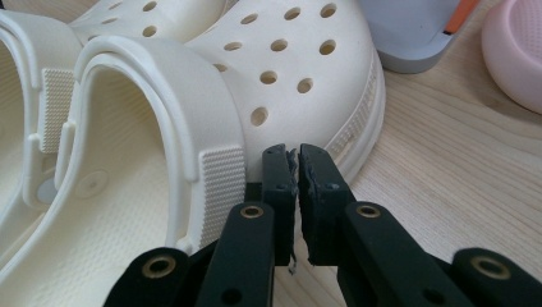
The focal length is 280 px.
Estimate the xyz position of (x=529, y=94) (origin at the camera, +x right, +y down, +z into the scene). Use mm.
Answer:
(136, -31, 145)

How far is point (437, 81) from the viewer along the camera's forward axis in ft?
0.573

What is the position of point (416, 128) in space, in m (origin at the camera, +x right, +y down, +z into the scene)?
(0.087, -0.015, 0.165)

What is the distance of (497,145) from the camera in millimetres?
150

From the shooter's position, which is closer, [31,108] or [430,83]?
[31,108]

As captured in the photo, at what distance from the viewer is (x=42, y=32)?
0.410ft

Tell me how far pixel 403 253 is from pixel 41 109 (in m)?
0.150

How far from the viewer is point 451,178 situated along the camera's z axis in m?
0.148

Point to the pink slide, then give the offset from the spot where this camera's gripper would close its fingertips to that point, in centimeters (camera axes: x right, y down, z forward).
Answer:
[515, 51], offset (11.9, -5.9, 3.1)

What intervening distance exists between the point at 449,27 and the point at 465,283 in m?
0.174

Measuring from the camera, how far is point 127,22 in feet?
0.537

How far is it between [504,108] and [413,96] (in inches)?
1.89

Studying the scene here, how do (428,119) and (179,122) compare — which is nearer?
(179,122)

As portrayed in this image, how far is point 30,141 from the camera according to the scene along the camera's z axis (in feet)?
0.409

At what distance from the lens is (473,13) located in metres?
0.190

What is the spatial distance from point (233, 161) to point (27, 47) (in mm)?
108

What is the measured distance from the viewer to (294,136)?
0.099 metres
